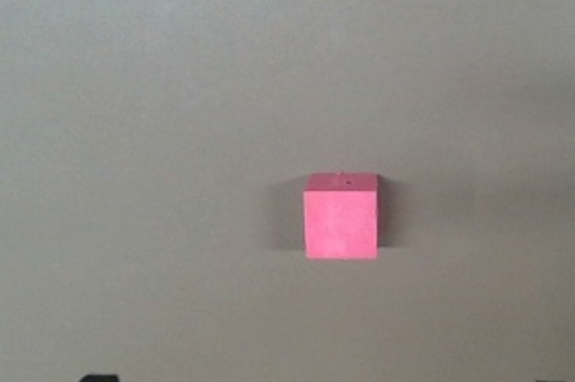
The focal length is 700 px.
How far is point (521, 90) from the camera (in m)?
0.609
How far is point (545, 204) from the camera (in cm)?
63.0
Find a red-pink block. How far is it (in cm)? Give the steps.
Pixel: (339, 199)
Opposite edges: (341, 173), (341, 258)
Span in the image = 258 - 173 = 85 px
True span ≈ 7.3 cm
Depth = focal length * true span / span in the image = 700 * 7.3 / 85 = 60.1 cm
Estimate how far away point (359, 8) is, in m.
0.596
